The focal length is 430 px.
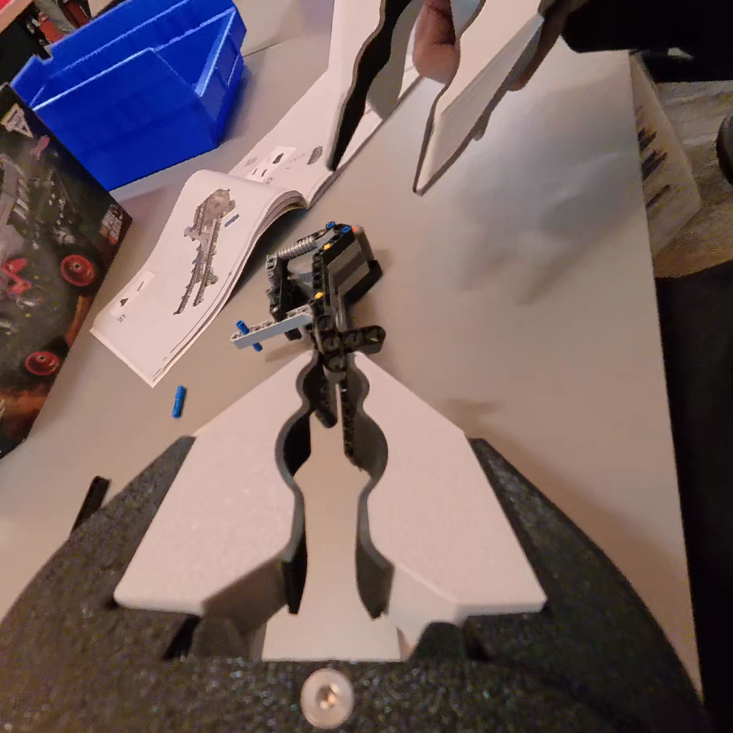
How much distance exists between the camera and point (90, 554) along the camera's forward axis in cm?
6.4

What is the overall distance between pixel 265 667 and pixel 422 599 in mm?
26

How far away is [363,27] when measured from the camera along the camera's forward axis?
17.4cm

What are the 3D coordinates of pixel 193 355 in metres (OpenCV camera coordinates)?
(-0.132, -0.005, 0.313)

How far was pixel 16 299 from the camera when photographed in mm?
331

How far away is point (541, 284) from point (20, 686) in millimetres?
261

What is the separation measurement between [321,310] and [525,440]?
0.116 metres

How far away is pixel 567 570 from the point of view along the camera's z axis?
69 millimetres

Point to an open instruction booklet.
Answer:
(206,255)

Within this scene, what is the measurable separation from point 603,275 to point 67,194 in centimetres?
43.9

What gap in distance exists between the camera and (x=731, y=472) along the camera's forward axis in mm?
217

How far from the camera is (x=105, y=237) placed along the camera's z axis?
1.393ft

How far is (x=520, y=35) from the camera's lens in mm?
162

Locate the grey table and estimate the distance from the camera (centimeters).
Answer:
(513, 333), 24.0 centimeters

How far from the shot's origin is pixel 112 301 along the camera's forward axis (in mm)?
388

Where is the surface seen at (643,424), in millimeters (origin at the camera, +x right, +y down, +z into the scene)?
(117, 27, 196)

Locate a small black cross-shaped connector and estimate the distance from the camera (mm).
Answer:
(352,338), 153 mm
